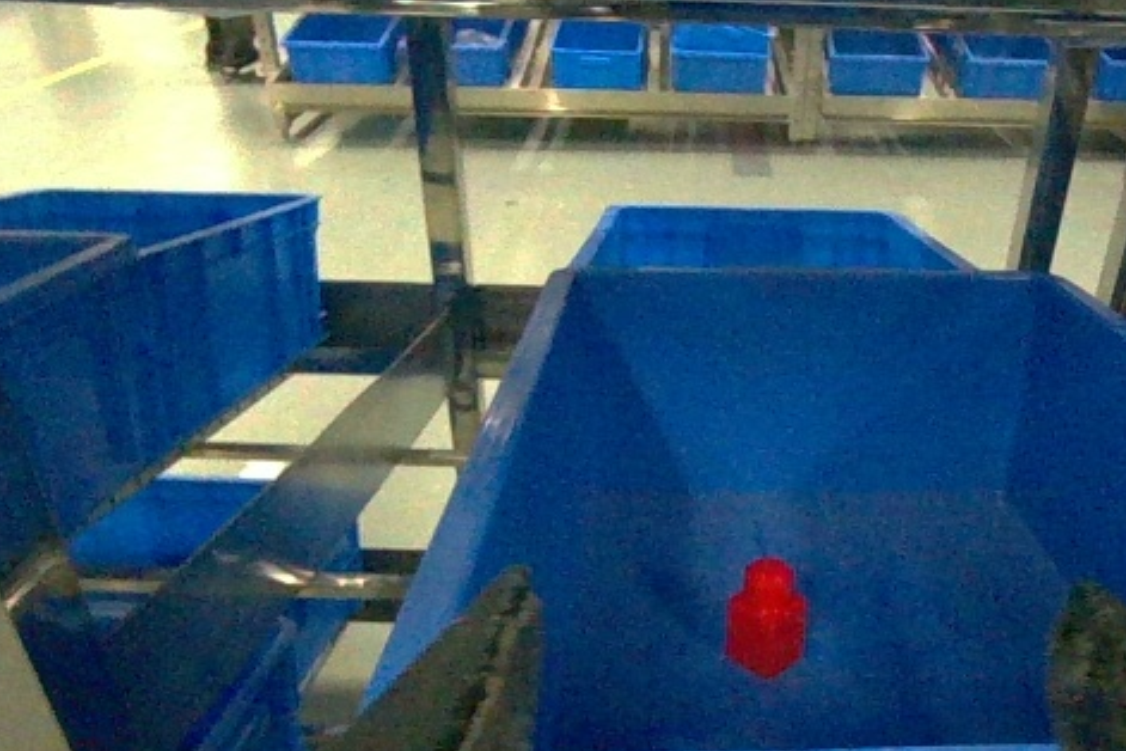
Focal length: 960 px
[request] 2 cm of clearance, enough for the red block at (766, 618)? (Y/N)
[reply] N
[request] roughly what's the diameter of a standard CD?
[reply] A standard CD is about 12 cm in diameter.
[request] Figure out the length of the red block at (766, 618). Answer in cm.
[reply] Roughly 6.5 cm.
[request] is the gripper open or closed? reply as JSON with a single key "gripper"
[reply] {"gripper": "open"}
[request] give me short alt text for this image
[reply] Robot gripper over a storage bin on a rack
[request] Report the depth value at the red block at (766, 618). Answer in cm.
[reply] Looks like 49.8 cm.
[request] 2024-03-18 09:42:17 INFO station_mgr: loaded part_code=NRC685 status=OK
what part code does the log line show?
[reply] The part code in the log line is NRC685.
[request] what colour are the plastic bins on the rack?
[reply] The plastic bins are blue.
